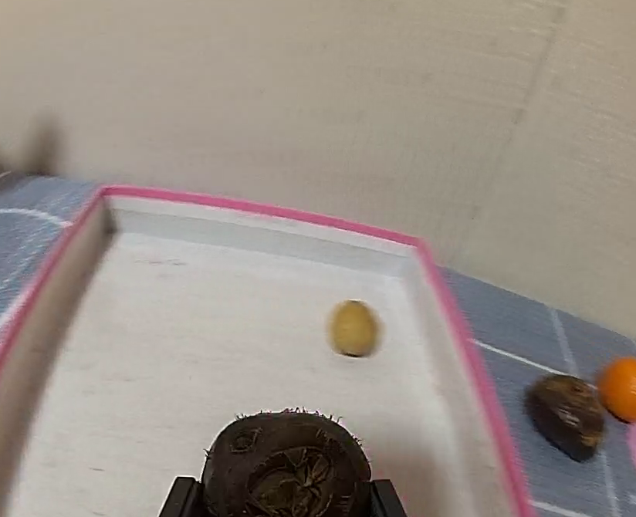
### Quick one: depth of the dark hairy fruit @ 287,498?
In camera coordinates, the dark hairy fruit @ 287,498 has a depth of 0.092 meters.

### does the camera sit more than 0.6 meters from point 489,143
No.

### From the camera, how far is the pink-rimmed tray @ 471,369?
The camera sees the pink-rimmed tray @ 471,369 at a depth of 0.197 meters.

